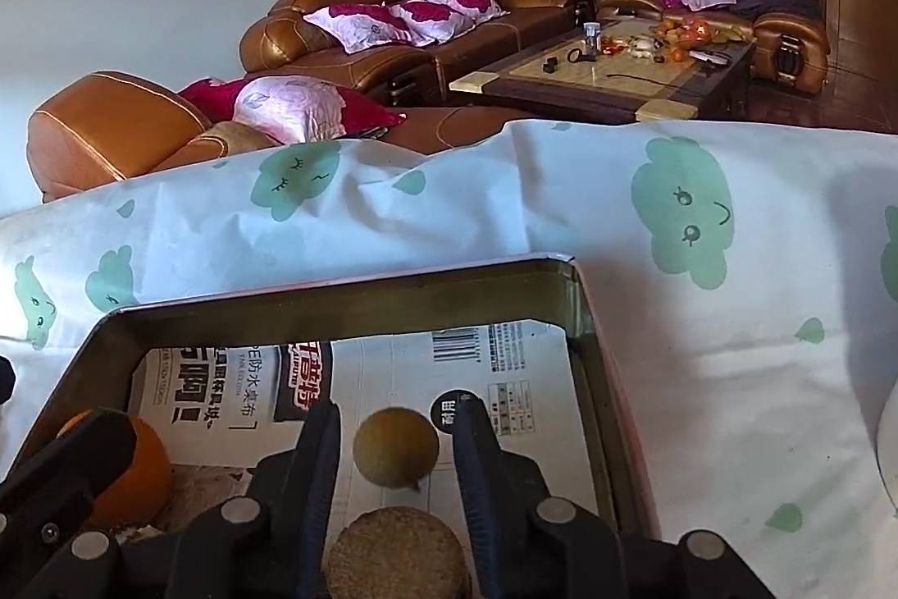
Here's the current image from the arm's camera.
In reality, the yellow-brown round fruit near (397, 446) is 2.7 cm wide.
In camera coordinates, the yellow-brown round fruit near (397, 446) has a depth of 14.5 cm.
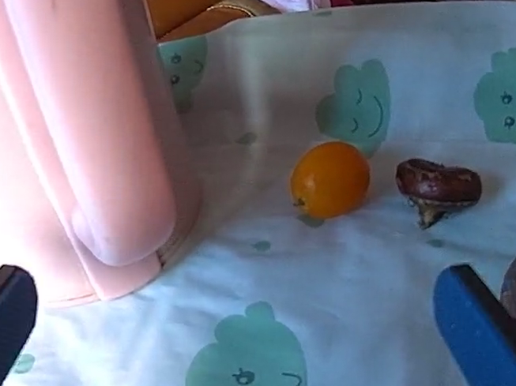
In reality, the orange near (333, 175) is 4.0 cm wide.
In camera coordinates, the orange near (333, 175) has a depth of 22.5 cm.
